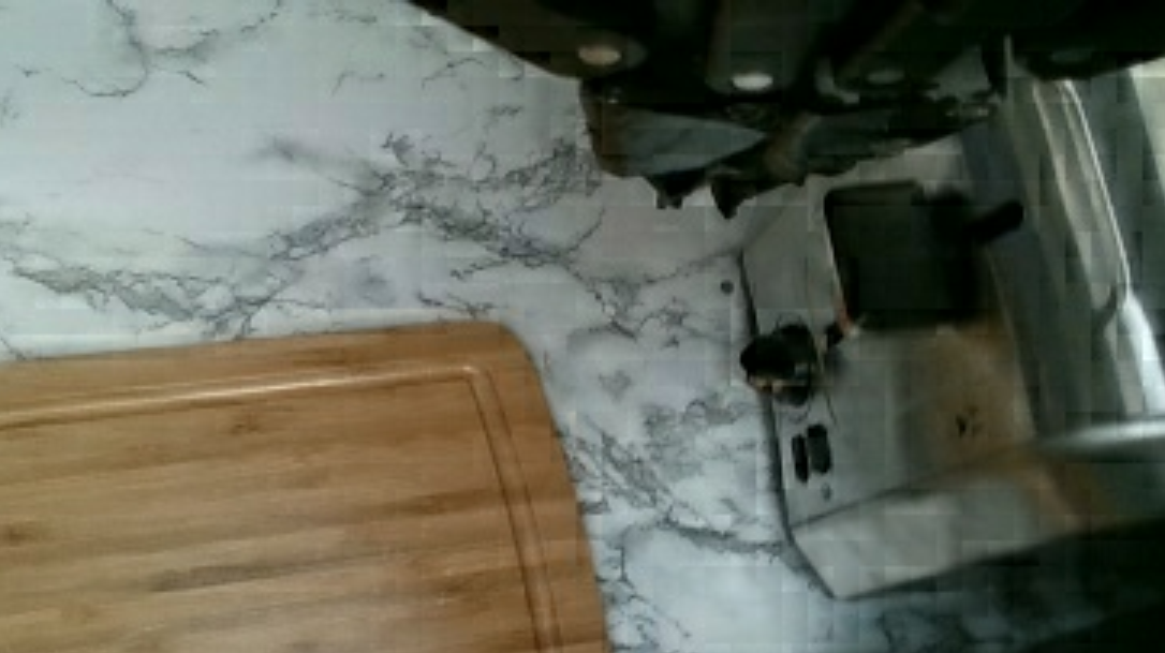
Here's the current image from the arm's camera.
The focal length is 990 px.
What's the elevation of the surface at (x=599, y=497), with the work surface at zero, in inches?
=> It's 0.0 inches up.
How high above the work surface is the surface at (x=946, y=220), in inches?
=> Its height is 6.1 inches.
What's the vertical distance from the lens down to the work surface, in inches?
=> It's 14.7 inches up.
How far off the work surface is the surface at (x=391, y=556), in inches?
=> Its height is 0.7 inches.
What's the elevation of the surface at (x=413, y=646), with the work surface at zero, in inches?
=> It's 0.7 inches up.
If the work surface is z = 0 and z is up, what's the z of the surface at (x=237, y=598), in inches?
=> It's 0.7 inches up.
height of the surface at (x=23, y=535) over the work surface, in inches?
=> Its height is 0.7 inches.
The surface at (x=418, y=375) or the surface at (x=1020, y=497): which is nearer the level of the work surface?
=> The surface at (x=418, y=375) is lower.
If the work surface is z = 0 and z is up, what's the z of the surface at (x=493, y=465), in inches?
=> Its height is 0.7 inches.
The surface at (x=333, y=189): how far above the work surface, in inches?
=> It's 0.0 inches up.
